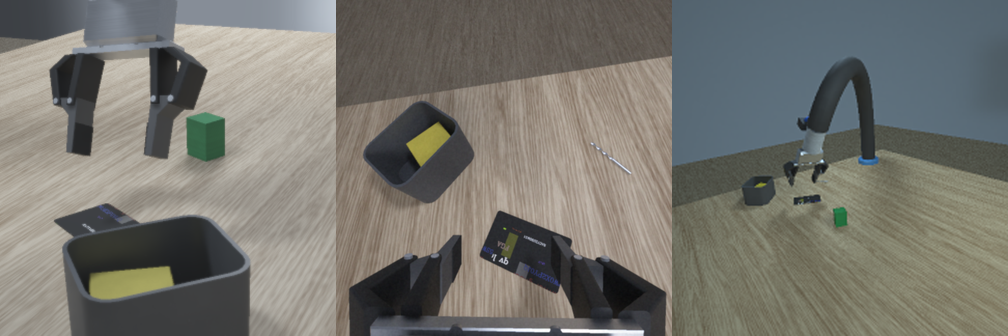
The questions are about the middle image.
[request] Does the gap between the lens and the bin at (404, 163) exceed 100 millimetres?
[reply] yes
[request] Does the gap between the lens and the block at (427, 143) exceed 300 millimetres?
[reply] no
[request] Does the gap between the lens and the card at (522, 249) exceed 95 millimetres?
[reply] yes
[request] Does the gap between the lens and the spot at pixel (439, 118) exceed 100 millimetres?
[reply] yes
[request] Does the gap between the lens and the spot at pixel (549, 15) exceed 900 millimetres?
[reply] yes
